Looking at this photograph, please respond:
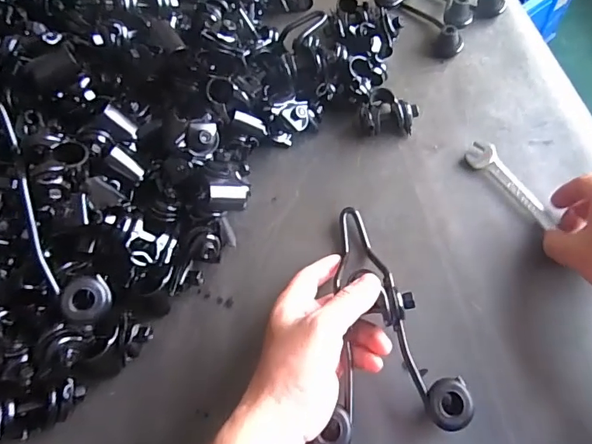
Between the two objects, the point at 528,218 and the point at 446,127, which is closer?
the point at 528,218

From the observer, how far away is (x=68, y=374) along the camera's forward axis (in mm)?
398

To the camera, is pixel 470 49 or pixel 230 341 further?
pixel 470 49

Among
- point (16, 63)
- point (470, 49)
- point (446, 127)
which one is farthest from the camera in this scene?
point (470, 49)

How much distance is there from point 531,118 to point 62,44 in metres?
0.453

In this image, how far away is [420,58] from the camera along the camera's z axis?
1.762 ft

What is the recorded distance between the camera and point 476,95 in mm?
484

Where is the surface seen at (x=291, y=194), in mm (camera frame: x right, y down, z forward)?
(-2, -30, 470)

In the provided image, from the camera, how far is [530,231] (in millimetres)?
409

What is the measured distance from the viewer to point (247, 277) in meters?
0.438

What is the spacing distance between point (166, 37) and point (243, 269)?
0.225m

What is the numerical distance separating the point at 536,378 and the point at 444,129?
0.249m

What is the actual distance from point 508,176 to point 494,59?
165mm

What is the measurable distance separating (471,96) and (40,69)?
415 millimetres

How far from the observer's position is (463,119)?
0.472 metres

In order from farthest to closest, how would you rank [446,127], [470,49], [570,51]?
[570,51] → [470,49] → [446,127]

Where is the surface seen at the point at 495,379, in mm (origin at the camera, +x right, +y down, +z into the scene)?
(162, 125, 372)

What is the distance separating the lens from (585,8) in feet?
4.864

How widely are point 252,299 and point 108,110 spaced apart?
208 mm

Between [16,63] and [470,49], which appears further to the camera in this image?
[470,49]

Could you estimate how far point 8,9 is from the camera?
0.447 metres

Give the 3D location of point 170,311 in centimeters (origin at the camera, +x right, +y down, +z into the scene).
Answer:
(-10.7, 7.5, 43.4)

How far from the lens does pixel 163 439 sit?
0.394 m
